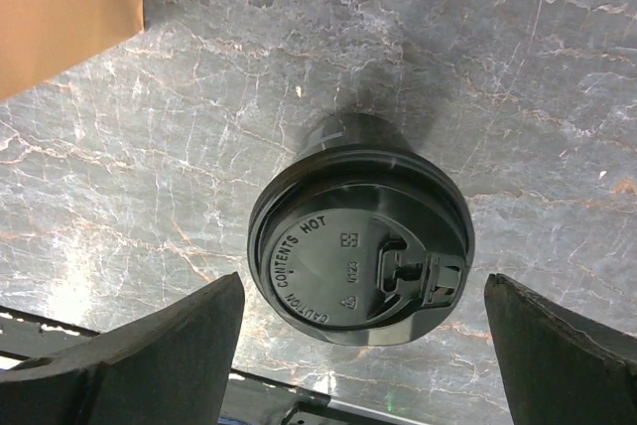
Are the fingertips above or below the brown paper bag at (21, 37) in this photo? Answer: below
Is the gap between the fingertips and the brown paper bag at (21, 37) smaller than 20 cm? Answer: yep
